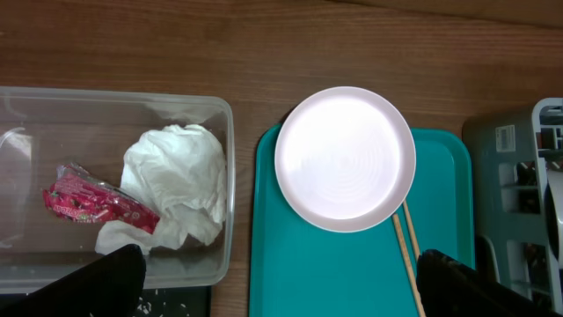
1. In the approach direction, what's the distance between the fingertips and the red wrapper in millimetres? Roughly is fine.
199
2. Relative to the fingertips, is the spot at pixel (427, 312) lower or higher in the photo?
lower
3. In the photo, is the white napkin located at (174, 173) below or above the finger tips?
above
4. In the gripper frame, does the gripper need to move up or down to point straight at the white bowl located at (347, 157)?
down
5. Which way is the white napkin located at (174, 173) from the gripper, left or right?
left
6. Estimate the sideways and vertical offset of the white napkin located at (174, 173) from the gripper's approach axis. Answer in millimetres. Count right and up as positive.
[-130, -93]
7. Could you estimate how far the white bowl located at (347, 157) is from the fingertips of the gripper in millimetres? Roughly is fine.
309
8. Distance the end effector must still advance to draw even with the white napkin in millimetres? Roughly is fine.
231
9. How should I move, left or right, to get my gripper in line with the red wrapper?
left
